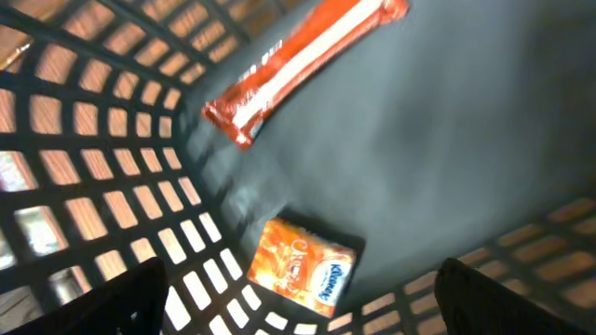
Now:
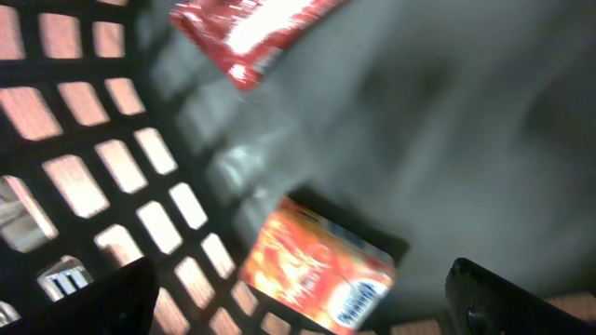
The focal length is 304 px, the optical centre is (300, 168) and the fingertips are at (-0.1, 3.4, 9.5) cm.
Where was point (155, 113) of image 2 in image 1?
[188, 169]
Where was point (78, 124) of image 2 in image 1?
[149, 171]
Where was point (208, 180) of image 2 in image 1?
[222, 212]
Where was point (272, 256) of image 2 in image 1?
[268, 254]
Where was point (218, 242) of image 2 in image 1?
[230, 255]
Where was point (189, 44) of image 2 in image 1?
[211, 126]
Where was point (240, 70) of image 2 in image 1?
[241, 137]
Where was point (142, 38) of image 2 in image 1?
[181, 127]
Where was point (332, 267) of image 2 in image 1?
[309, 253]
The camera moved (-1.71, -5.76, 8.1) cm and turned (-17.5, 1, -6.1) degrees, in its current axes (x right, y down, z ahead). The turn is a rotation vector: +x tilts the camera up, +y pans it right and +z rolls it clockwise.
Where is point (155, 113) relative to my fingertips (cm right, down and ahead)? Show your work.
Match in image 1: (188, 169)
Lens distortion: small
Corrected for the turn = (188, 169) rotated by (17.5, -1, 6.1) degrees = (181, 60)
Parallax in y = 60 - 113 = -53 px
Pixels from centre = 60 - 168 = -108 px
Depth = (focal length × move down - pixels from centre × move ahead) / parallax = (304 × (-5.76) - (-108) × 8.1) / (-53) = (-1751.04 - (-874.8)) / (-53) = -876.24 / (-53) = 16.5 cm
Right of the camera = (x - centre x) × depth / focal length = (155 - 300) × 16.5 / 304 = -7.9 cm
Down from the camera = (y - centre y) × depth / focal length = (113 - 168) × 16.5 / 304 = -3.0 cm
From the fingertips = (right, down, depth) - fingertips = (-7.9, -3.0, 16.5) - (-0.1, 3.4, 9.5) = (-7.8, -6.4, 7.0) cm
Between the fingers? no
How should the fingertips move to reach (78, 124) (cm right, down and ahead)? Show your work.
Match in image 1: (149, 171)
Lens distortion: small
Corrected for the turn = (149, 171) rotated by (17.5, -1, 6.1) degrees = (140, 57)
Parallax in y = 57 - 124 = -67 px
Pixels from centre = 57 - 168 = -111 px
Depth = (focal length × move down - pixels from centre × move ahead) / parallax = (304 × (-5.76) - (-111) × 8.1) / (-67) = (-1751.04 - (-899.1)) / (-67) = -851.94 / (-67) = 12.7 cm
Right of the camera = (x - centre x) × depth / focal length = (78 - 300) × 12.7 / 304 = -9.3 cm
Down from the camera = (y - centre y) × depth / focal length = (124 - 168) × 12.7 / 304 = -1.8 cm
From the fingertips = (right, down, depth) - fingertips = (-9.3, -1.8, 12.7) - (-0.1, 3.4, 9.5) = (-9.2, -5.2, 3.2) cm
Between the fingers? no
